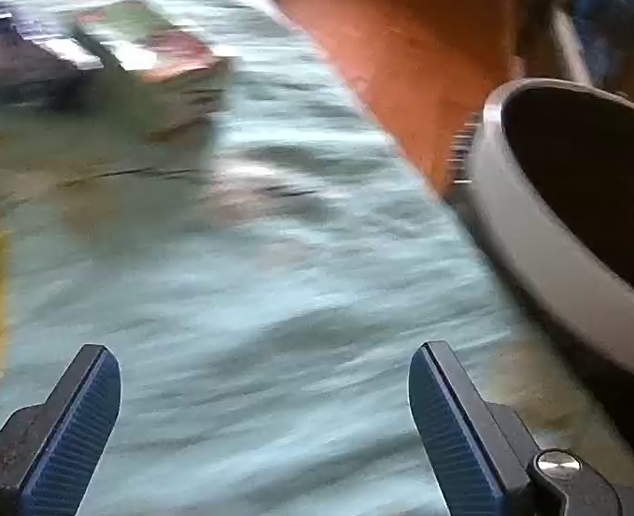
distance camera the surface at (101, 226)
Reply in plain English. -> 210 mm from the camera.
distance camera the surface at (81, 375)
Reply in plain English. -> 99 mm from the camera.
distance camera the surface at (206, 319)
Reply in plain English. -> 193 mm from the camera.
